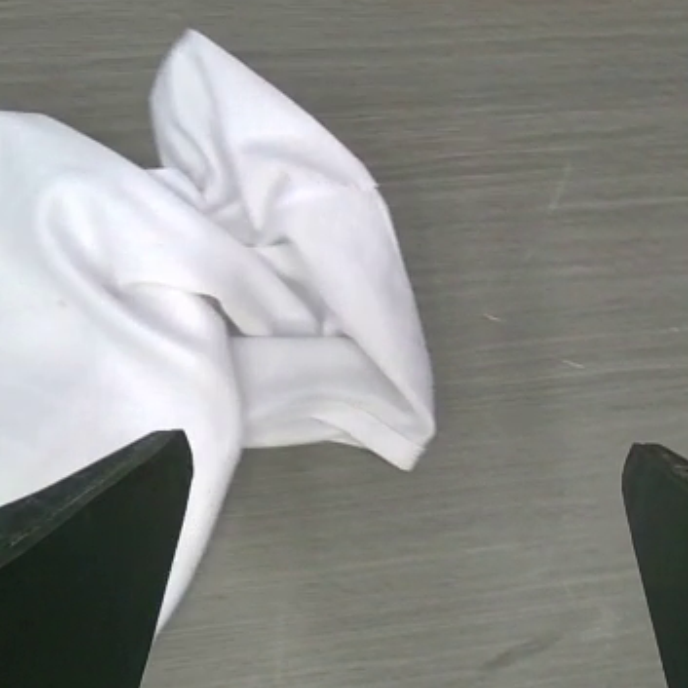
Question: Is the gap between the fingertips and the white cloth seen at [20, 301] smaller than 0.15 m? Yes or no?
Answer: no

